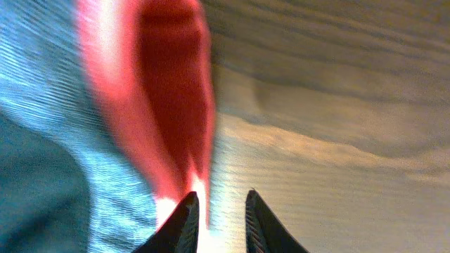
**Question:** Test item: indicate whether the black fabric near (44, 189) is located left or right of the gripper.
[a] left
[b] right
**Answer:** a

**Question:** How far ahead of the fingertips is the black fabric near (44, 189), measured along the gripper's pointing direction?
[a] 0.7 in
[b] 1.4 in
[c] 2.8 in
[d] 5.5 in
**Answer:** b

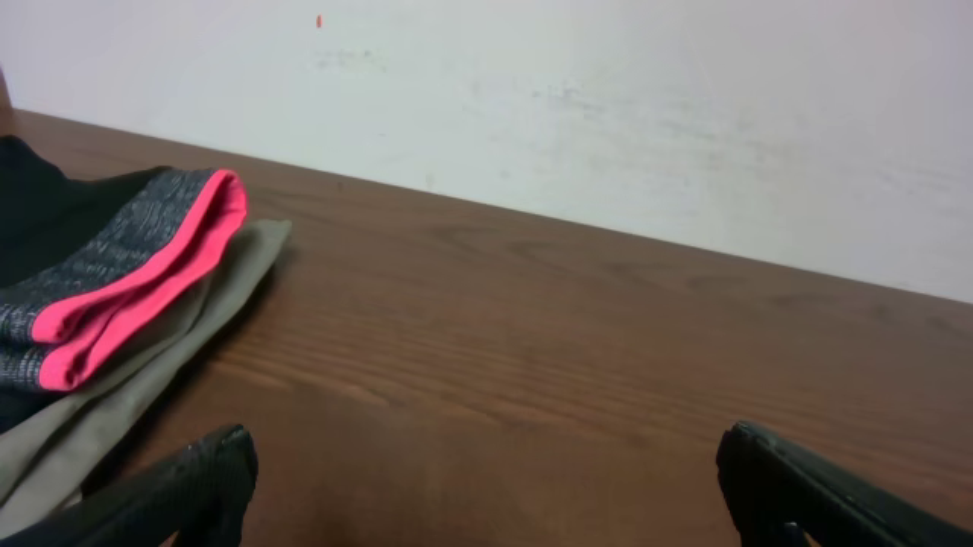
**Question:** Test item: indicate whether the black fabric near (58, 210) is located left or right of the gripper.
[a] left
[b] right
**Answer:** a

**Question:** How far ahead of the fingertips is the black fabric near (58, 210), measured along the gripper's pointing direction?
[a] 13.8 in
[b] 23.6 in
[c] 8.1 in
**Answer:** c

